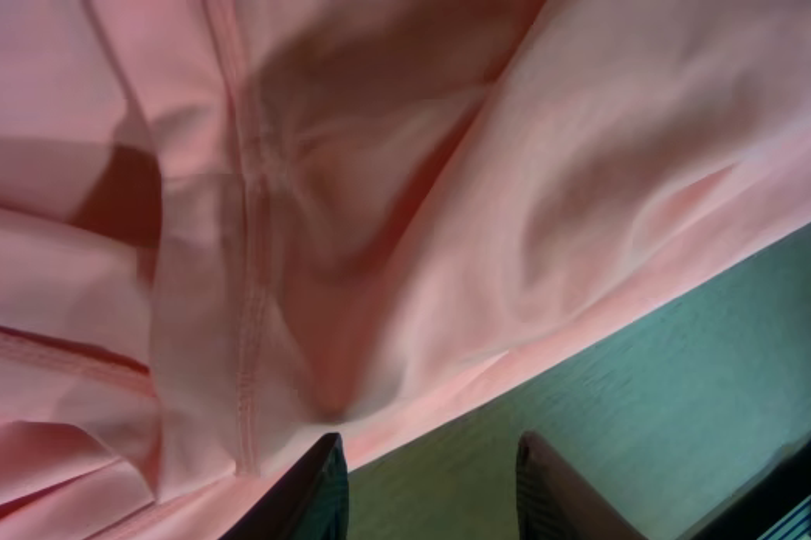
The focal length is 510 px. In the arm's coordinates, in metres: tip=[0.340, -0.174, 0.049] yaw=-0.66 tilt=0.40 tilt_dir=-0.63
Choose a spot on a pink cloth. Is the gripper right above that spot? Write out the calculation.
Pink cloth: pixel (312, 208)
Spot straight below the gripper: (373, 351)
Gap right in the image ≈ -0.010 m
Gap up in the image ≈ 0.036 m
Image right, in the arm's axes = (cos(yaw), sin(yaw)) = (cos(-0.66), sin(-0.66)) = (0.790, -0.613)
Image up, in the arm's axes = (-sin(yaw), cos(yaw)) = (0.613, 0.790)
Move = gap right × image right + gap up × image up = -0.010 × (0.790, -0.613) + 0.036 × (0.613, 0.790) = (0.014, 0.035) m
Target = tip + move = (0.340, -0.174) + (0.014, 0.035) = (0.354, -0.139) m
Distance to move = √(0.014² + 0.035²) = 0.038 m
Lined up (within 0.02 m)? 0.038 ≥ 0.02, so no
